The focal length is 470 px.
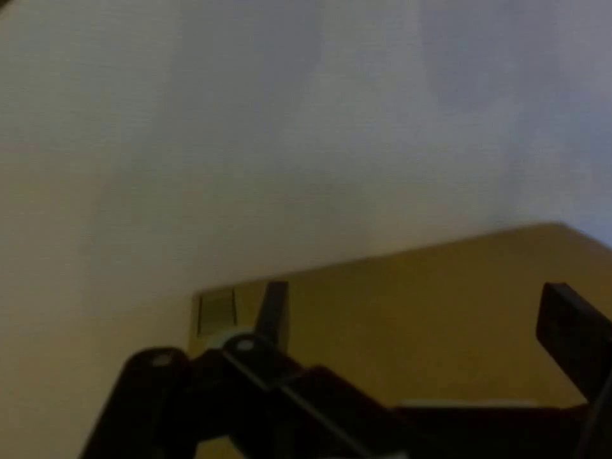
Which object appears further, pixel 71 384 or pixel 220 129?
pixel 71 384

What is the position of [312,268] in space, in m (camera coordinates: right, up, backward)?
(0.008, -0.045, -0.544)

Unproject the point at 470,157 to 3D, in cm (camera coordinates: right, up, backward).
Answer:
(18.5, 8.1, -51.9)

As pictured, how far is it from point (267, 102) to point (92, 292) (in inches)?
10.92

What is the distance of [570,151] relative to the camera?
0.534m

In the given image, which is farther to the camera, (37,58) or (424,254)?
(424,254)

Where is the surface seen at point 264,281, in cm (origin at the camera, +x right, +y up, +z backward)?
(-4.7, -5.9, -53.7)

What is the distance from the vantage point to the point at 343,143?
1.609ft

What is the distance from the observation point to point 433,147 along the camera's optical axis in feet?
1.664

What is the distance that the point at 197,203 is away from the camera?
0.493 meters

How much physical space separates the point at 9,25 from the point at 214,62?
0.169m

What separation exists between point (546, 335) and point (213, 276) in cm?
42.0

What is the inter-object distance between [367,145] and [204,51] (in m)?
0.184

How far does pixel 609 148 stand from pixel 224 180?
45.0 cm

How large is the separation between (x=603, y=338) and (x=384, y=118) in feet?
1.288

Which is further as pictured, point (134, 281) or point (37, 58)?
point (134, 281)

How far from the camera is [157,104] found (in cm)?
45.0

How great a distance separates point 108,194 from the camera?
477 millimetres

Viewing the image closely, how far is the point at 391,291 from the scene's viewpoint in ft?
1.543

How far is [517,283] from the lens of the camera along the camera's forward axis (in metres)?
0.453

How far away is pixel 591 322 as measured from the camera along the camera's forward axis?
0.411 ft
